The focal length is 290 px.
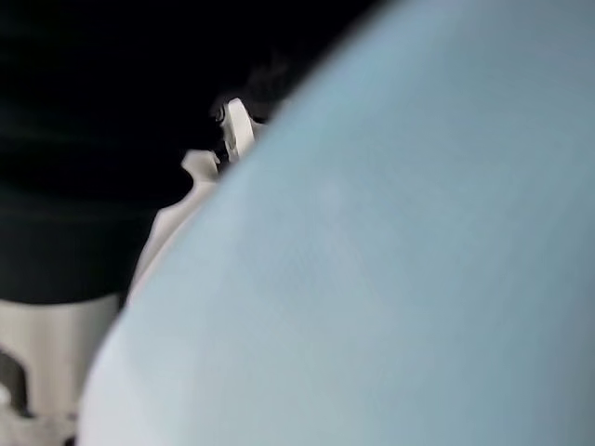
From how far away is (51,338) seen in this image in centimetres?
8.4

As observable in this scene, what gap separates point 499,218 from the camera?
49 millimetres

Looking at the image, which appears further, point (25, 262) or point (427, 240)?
point (25, 262)

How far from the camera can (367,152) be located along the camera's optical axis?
5.3 centimetres

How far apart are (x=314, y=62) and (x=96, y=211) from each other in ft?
0.220

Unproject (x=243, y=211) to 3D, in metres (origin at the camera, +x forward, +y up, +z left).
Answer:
(0.056, 0.005, 0.008)

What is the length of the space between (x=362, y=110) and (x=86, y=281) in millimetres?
71

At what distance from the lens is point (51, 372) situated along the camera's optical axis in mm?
93

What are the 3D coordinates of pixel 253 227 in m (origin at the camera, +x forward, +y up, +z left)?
(0.056, 0.002, 0.006)

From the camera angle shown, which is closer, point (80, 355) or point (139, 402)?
point (139, 402)

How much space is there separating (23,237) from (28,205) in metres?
0.012

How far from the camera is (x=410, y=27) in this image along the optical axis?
0.172 feet

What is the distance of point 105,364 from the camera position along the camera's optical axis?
0.063m

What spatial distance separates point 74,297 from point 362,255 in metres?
0.068

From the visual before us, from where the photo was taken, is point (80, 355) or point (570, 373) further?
point (80, 355)

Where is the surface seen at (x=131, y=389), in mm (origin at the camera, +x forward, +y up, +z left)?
(60, -31, 31)

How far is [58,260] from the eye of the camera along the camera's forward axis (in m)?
0.068

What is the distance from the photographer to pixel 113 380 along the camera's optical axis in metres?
0.062

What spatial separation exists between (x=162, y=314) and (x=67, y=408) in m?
0.078

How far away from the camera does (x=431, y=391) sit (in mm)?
49

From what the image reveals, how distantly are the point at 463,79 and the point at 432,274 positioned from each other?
3.4cm
